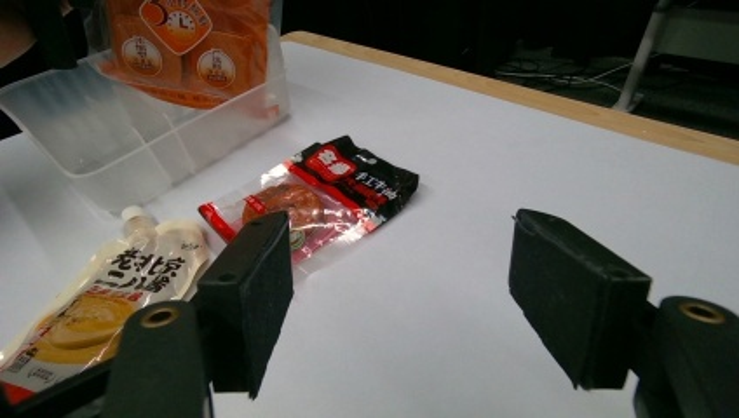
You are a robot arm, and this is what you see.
Please compare point column 666, row 161 and the bin at column 131, row 131 and say which is nearer to the camera.

Point column 666, row 161.

Compute the depth of the packet at column 318, row 195 in camera coordinates. Give it in cm. Round it.

30 cm.

What is the distance between the camera and the pouch at column 96, row 296? Give it in cm. Round it.

25 cm.

How far is the pouch at column 96, row 296 away from the bin at column 131, row 131? Give it in cm. Round it.

24 cm.

Camera-to-point column 420, row 133 range? Give it in cm. Round it.

38 cm.

If I'm looking through this camera, how far away is point column 115, row 79? Give it in cm. Round it.

37 cm.

